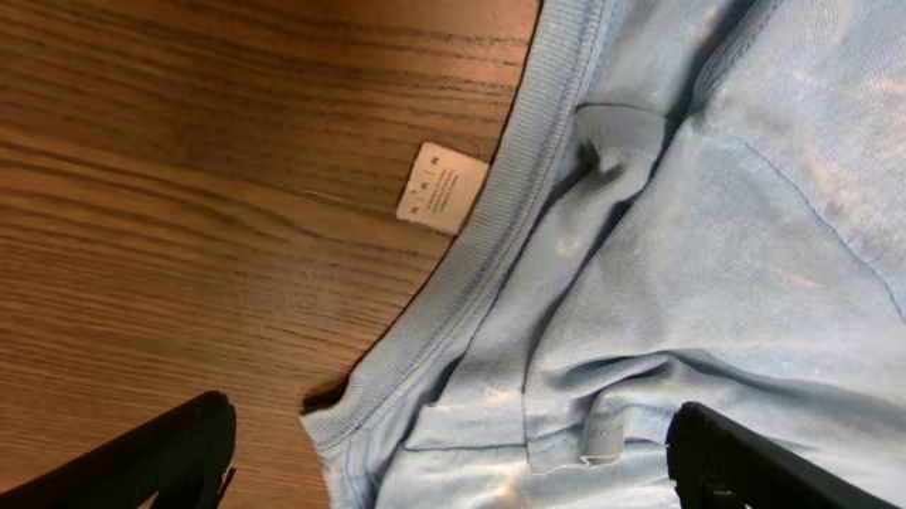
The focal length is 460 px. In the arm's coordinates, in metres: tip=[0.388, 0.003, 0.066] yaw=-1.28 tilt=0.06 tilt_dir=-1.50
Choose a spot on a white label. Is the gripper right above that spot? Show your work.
White label: pixel (448, 174)
Spot straight below the gripper: (439, 256)
Gap right in the picture ~ 0.004 m
Gap up in the picture ~ 0.029 m
Picture right, in the arm's axes = (cos(yaw), sin(yaw)) = (cos(-1.28), sin(-1.28)) = (0.287, -0.958)
Picture up, in the arm's axes = (-sin(yaw), cos(yaw)) = (0.958, 0.287)
Move = gap right * picture right + gap up * picture up = 0.004 * (0.287, -0.958) + 0.029 * (0.958, 0.287) = (0.029, 0.004) m
Goal = tip + move = (0.388, 0.003) + (0.029, 0.004) = (0.417, 0.007) m
Length of the move = sqrt(0.029**2 + 0.004**2) = 0.029 m
Lined up (within 0.02 m)? 0.029 >= 0.02, so no
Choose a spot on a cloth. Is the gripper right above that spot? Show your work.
Cloth: pixel (671, 273)
Spot straight below the gripper: (439, 256)
Gap right in the picture ~ 0.084 m
Gap up in the picture ~ -0.006 m
Picture right, in the arm's axes = (cos(yaw), sin(yaw)) = (cos(-1.28), sin(-1.28)) = (0.287, -0.958)
Picture up, in the arm's axes = (-sin(yaw), cos(yaw)) = (0.958, 0.287)
Move = gap right * picture right + gap up * picture up = 0.084 * (0.287, -0.958) + (-0.006) * (0.958, 0.287) = (0.018, -0.082) m
Goal = tip + move = (0.388, 0.003) + (0.018, -0.082) = (0.406, -0.079) m
Length of the move = sqrt(0.018**2 + (-0.082)**2) = 0.084 m
Lined up (within 0.02 m)? 0.084 >= 0.02, so no
